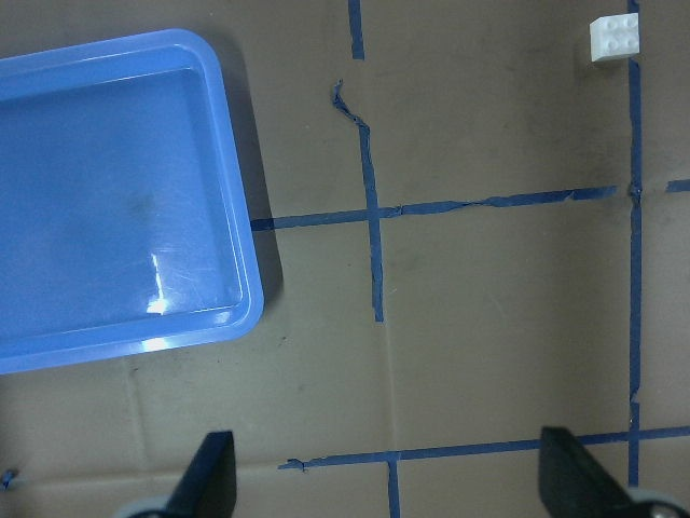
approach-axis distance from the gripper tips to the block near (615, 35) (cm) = 27.5
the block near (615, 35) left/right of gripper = right
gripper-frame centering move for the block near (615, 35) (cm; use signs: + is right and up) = [20.7, 21.2]
